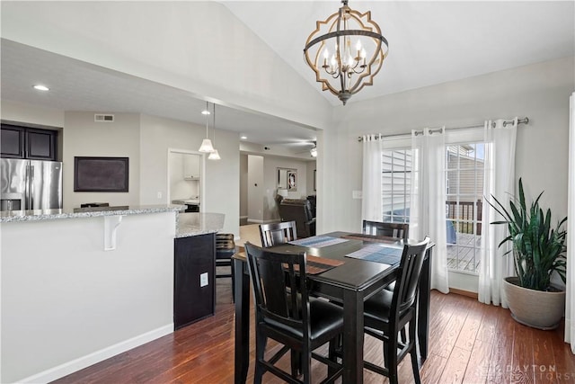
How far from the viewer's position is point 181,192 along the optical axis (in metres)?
8.52

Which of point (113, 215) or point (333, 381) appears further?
point (113, 215)

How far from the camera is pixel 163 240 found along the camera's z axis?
2.59 meters

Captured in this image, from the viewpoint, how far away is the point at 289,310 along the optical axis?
5.44 ft

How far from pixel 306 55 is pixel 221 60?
1314mm

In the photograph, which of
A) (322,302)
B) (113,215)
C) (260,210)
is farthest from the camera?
(260,210)

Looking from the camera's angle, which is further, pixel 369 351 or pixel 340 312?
pixel 369 351

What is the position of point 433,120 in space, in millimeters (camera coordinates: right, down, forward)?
(1924, -935, 3744)

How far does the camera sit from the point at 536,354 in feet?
7.44

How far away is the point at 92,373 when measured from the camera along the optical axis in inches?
80.7

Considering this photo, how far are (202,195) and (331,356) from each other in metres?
4.69

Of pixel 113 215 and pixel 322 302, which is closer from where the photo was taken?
pixel 322 302

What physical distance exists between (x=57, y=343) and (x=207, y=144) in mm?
2825

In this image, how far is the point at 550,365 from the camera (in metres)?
2.12

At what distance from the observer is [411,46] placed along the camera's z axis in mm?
3215

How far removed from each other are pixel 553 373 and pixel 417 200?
7.05 ft

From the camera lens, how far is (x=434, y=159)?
364cm

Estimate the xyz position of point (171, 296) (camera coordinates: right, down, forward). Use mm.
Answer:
(-1080, 968, 2639)

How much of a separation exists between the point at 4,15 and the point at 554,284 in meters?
5.11

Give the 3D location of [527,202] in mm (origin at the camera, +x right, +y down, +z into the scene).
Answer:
(2603, 117, 3078)

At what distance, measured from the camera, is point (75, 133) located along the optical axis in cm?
492

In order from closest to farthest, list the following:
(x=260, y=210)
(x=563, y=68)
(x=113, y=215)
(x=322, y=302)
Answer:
1. (x=322, y=302)
2. (x=113, y=215)
3. (x=563, y=68)
4. (x=260, y=210)

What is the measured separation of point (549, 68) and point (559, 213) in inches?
59.7
